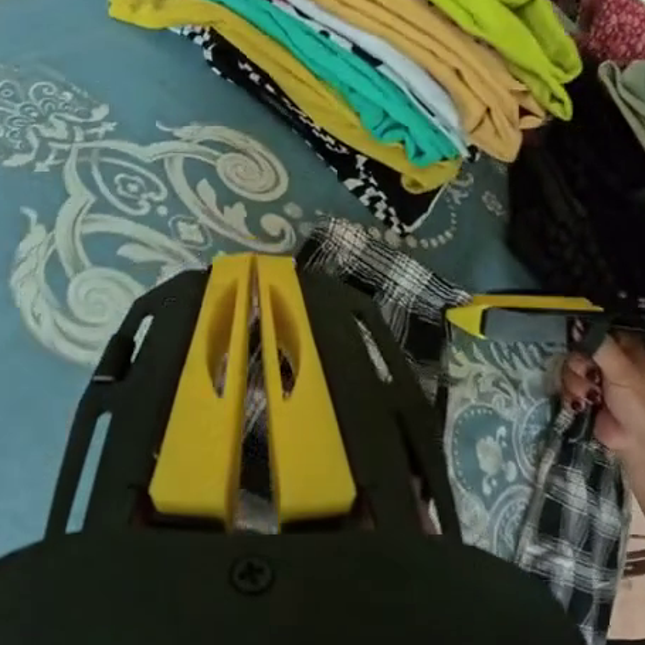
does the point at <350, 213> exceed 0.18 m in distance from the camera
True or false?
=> True
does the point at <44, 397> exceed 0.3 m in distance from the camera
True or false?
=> False
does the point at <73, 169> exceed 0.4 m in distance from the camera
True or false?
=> False
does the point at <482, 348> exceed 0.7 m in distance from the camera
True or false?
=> False
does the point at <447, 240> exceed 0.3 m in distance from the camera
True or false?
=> True
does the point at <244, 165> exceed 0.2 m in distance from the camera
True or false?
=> True
